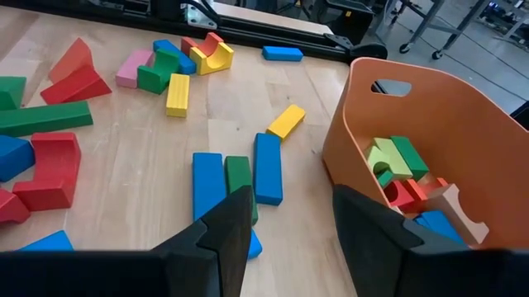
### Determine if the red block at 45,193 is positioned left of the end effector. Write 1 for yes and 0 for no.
1

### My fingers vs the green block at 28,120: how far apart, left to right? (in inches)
Left by 9.1 inches.

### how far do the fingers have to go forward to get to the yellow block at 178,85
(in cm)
24.7 centimetres.

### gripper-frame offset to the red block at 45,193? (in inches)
Left by 7.0 inches, down by 1.8 inches, forward by 3.1 inches.

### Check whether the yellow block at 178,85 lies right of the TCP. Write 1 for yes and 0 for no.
0

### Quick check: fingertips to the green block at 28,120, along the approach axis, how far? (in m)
0.142 metres.

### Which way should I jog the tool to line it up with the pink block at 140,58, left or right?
Left.

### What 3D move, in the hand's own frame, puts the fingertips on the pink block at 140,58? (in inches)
Left by 7.0 inches, up by 1.8 inches, forward by 11.0 inches.

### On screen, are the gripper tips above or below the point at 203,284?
Above.

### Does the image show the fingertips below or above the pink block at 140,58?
Below.

